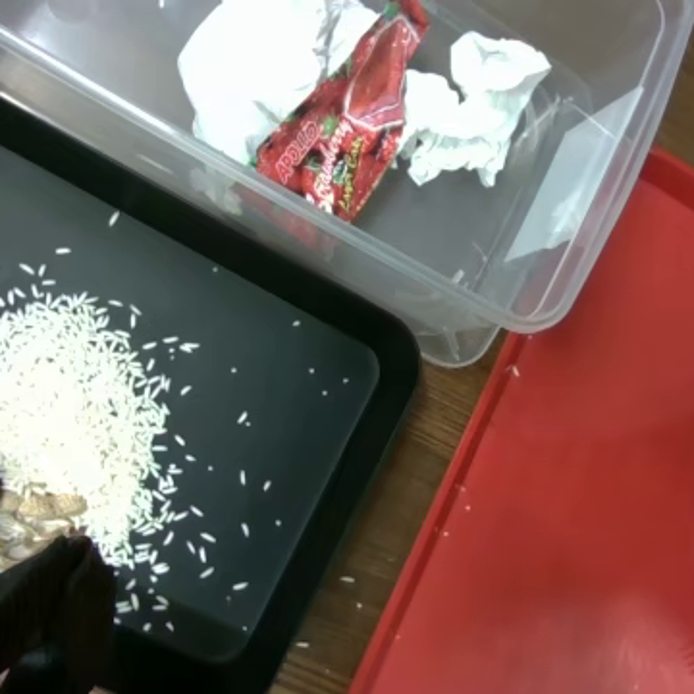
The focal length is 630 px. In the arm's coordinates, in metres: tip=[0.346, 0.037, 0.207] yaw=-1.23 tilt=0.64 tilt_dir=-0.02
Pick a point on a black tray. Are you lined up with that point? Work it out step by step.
Black tray: pixel (305, 359)
Going straight down, the gripper lands at: (294, 474)
Gap right in the picture ≈ 0.003 m
Gap up in the picture ≈ 0.056 m
Picture right, in the arm's axes = (cos(yaw), sin(yaw)) = (cos(-1.23), sin(-1.23)) = (0.334, -0.942)
Picture up, in the arm's axes = (-sin(yaw), cos(yaw)) = (0.942, 0.334)
Move = gap right × picture right + gap up × picture up = 0.003 × (0.334, -0.942) + 0.056 × (0.942, 0.334) = (0.054, 0.016) m
New position = tip + move = (0.346, 0.037) + (0.054, 0.016) = (0.400, 0.053) m
Length of the move = √(0.054² + 0.016²) = 0.056 m
Lined up (within 0.02 m)? 0.056 ≥ 0.02, so no
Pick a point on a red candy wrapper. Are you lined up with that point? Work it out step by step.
Red candy wrapper: pixel (326, 155)
Going straight down, the gripper lands at: (294, 474)
Gap right in the picture ≈ 0.007 m
Gap up in the picture ≈ 0.151 m
Picture right, in the arm's axes = (cos(yaw), sin(yaw)) = (cos(-1.23), sin(-1.23)) = (0.334, -0.942)
Picture up, in the arm's axes = (-sin(yaw), cos(yaw)) = (0.942, 0.334)
Move = gap right × picture right + gap up × picture up = 0.007 × (0.334, -0.942) + 0.151 × (0.942, 0.334) = (0.145, 0.044) m
New position = tip + move = (0.346, 0.037) + (0.145, 0.044) = (0.491, 0.081) m
Length of the move = √(0.145² + 0.044²) = 0.152 m
Lined up (within 0.02 m)? 0.152 ≥ 0.02, so no
